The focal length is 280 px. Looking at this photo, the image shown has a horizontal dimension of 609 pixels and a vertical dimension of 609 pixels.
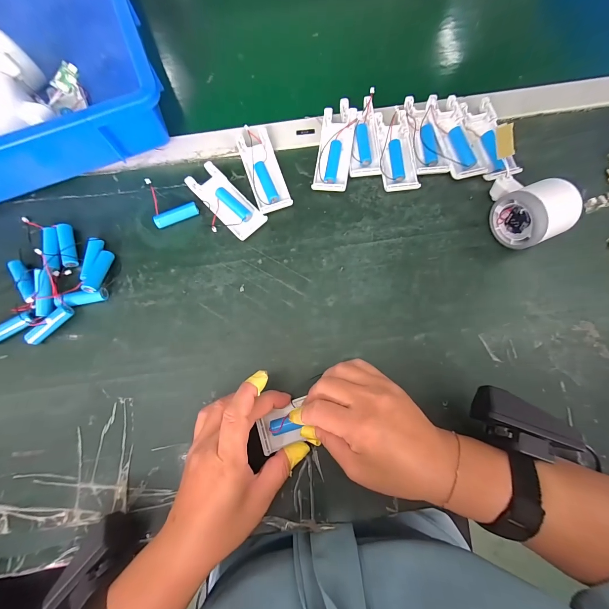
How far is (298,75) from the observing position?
1.260 ft

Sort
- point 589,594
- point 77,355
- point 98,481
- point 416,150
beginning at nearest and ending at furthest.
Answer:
point 589,594 < point 98,481 < point 77,355 < point 416,150

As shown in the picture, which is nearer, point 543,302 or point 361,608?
point 361,608

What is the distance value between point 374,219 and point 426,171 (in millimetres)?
85

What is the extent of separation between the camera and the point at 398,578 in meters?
0.222

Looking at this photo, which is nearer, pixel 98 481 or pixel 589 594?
pixel 589 594

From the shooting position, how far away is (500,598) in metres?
0.201

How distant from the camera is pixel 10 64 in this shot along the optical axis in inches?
12.29

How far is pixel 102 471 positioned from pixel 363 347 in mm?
280

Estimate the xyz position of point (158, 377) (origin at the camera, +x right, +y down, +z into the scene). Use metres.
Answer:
(-0.150, 0.075, 0.291)

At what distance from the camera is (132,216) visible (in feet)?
1.094

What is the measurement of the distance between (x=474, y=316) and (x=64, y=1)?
68.8 centimetres

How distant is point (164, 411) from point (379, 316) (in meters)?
0.240

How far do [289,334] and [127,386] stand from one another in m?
0.174

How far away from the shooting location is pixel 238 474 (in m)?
0.212

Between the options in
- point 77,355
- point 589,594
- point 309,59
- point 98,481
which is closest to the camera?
point 589,594

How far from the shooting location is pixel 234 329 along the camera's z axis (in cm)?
30.4

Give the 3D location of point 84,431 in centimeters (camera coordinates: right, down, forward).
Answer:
(-21.6, 12.5, 27.7)

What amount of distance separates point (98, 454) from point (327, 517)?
0.227m

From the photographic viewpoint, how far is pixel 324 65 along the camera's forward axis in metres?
0.386

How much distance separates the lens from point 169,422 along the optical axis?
0.279m

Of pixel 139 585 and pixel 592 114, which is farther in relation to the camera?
pixel 592 114

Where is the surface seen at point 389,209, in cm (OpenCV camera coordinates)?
(10.1, -11.2, 33.3)
